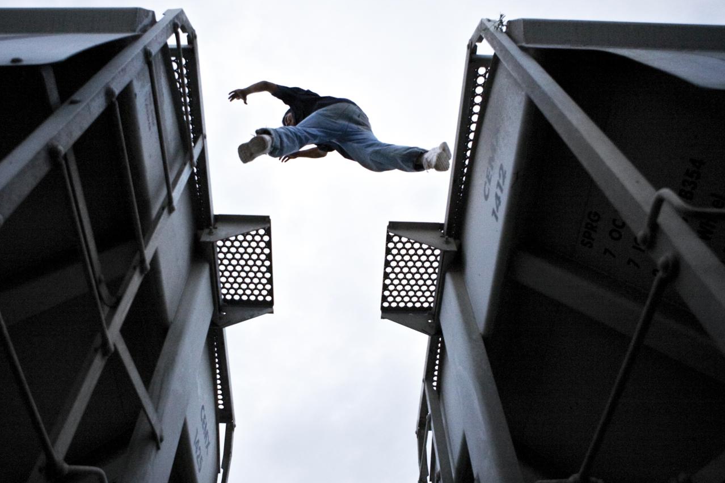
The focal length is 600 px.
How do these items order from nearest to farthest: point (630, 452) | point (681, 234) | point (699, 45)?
point (681, 234) < point (699, 45) < point (630, 452)

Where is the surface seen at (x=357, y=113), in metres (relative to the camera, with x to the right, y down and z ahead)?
(-0.06, -1.37, 6.41)

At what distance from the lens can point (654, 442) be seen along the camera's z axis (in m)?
4.57

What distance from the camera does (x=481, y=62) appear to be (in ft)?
16.4

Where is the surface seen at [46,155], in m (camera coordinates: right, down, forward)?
(-1.45, -0.39, 2.67)

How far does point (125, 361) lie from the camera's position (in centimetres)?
370

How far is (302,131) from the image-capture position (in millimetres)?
5636

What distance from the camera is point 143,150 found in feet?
13.7

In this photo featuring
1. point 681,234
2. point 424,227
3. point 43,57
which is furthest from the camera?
point 424,227

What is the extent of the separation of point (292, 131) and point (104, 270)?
2108 millimetres

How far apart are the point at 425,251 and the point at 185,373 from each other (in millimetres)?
2591

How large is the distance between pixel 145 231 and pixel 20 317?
104cm

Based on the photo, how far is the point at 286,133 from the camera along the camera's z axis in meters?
5.29

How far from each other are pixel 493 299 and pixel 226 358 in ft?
10.6

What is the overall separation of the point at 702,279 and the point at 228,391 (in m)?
5.65

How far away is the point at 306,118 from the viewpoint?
6.30 metres

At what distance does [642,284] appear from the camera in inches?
156

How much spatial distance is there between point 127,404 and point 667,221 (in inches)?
182

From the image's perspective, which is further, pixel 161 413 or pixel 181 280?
pixel 181 280

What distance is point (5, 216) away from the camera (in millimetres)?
2275

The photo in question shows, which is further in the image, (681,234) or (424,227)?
(424,227)

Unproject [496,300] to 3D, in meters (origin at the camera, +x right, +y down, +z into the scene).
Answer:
(1.05, 0.46, 4.73)
